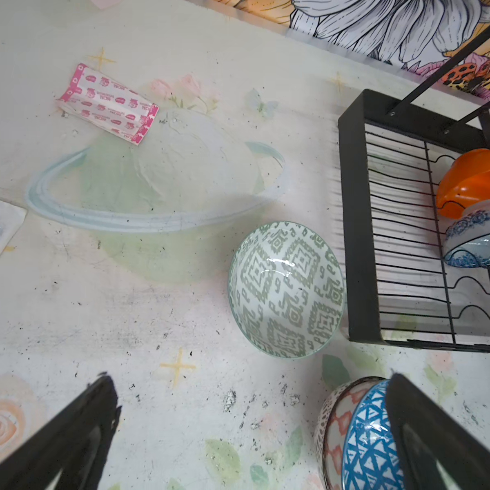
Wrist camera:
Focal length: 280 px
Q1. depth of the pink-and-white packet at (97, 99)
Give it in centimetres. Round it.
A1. 30cm or so.

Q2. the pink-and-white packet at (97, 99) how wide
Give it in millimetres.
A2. About 53mm, judging by the image.

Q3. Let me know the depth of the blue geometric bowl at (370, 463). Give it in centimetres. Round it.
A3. Looks like 20cm.

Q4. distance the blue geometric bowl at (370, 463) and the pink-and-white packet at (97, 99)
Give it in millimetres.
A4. Best guess: 400mm.

